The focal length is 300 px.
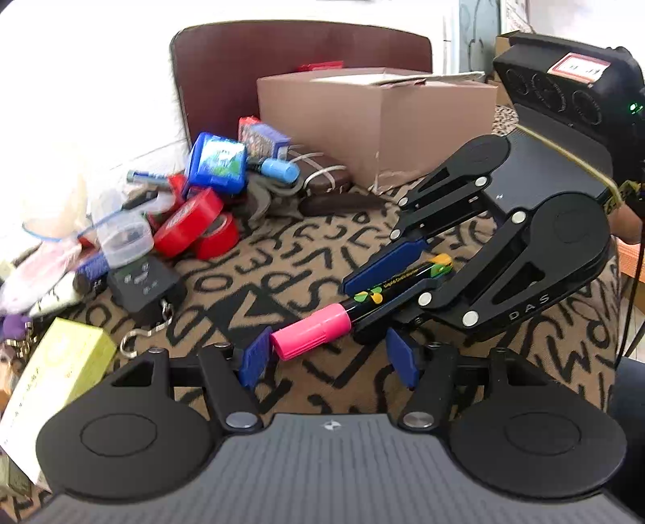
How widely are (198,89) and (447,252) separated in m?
0.43

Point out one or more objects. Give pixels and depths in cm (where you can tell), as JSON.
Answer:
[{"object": "yellow-green box", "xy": [52, 375]}, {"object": "blue mint tin", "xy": [217, 165], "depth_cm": 23.8}, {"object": "pink cap", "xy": [310, 332], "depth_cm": 14.6}, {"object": "cardboard box", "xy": [375, 120], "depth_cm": 25.3}]

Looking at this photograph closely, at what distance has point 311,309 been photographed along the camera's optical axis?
18.3cm

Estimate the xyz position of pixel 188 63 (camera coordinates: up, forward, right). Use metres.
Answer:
(0.317, 0.351, -0.218)

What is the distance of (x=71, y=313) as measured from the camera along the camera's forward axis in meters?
0.17

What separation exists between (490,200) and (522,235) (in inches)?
1.15

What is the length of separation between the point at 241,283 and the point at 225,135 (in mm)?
362

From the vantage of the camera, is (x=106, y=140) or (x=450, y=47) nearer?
(x=106, y=140)

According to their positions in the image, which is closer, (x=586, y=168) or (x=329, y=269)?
(x=586, y=168)

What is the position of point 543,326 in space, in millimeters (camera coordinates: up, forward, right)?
(-32, 156, 129)

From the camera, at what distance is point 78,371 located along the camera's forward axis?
120mm

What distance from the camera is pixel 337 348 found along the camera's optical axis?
0.16 metres

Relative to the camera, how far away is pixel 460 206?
0.534 feet

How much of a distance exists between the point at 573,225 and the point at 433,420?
103mm

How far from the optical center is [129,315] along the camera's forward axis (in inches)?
6.87

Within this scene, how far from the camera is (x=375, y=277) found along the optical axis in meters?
0.18

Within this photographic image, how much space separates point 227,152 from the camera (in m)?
0.24

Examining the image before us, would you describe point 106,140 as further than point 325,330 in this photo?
Yes
